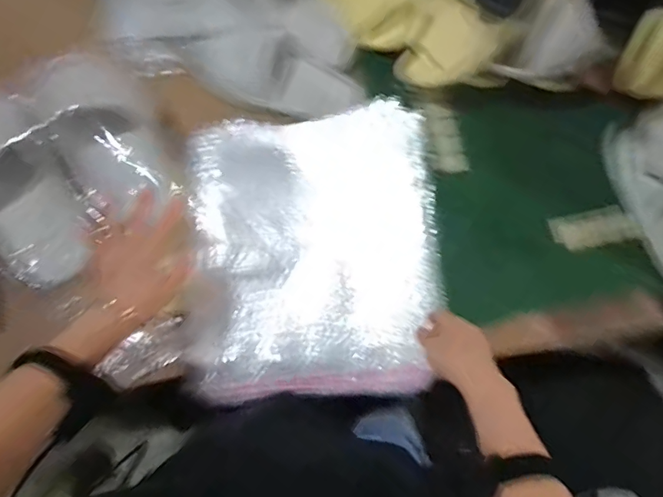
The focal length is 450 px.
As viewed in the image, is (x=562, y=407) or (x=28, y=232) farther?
(x=562, y=407)

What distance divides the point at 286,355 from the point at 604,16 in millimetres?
752

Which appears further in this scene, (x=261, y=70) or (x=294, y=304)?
(x=261, y=70)

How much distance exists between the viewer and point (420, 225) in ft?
2.141

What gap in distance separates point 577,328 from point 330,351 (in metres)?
0.354

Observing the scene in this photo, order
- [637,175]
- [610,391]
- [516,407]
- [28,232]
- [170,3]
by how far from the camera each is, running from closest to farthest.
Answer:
[516,407] → [28,232] → [637,175] → [170,3] → [610,391]

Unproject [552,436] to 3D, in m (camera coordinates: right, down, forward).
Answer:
(0.519, 0.441, 1.068)

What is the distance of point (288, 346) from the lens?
0.626m

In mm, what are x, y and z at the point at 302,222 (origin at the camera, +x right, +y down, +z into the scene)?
(-43, -38, 667)

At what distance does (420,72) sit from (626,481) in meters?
0.951

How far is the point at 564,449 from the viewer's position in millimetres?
1050

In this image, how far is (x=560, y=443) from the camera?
3.463 feet

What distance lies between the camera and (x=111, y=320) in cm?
49.2

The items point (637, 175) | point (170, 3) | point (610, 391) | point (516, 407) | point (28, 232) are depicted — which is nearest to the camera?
point (516, 407)

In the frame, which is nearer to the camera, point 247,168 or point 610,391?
point 247,168

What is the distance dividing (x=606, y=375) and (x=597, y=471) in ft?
0.686

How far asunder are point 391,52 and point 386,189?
0.765 ft

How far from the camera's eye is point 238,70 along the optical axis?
0.704 meters

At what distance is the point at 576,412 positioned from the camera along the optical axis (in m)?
1.053

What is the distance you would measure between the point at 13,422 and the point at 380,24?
680 millimetres

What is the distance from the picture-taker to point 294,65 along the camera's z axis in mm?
723

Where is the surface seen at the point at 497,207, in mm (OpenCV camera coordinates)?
(252, -62, 690)

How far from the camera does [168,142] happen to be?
67.1cm
